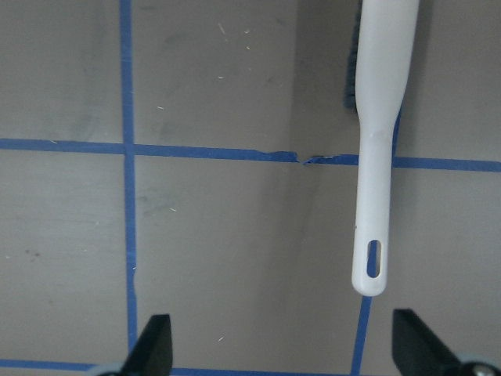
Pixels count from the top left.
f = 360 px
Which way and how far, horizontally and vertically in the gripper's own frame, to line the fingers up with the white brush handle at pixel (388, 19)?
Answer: Right by 8.4 centimeters; up by 16.7 centimeters
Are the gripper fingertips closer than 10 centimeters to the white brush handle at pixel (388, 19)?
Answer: No
